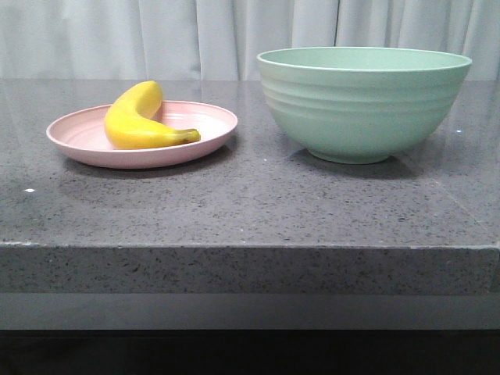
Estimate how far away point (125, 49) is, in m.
0.831
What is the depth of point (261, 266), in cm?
25.6
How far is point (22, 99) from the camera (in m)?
0.854
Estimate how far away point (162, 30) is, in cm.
79.5
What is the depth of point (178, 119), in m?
0.503
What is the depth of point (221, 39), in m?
0.795
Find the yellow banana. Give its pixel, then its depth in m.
(129, 123), 0.358 m
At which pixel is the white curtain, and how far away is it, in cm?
(41, 41), 80.6 cm
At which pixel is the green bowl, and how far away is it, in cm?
(340, 105), 30.8 cm
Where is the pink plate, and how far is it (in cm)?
(82, 137), 44.1 cm
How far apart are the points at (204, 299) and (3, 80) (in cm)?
82.1
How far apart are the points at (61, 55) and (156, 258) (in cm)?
73.8
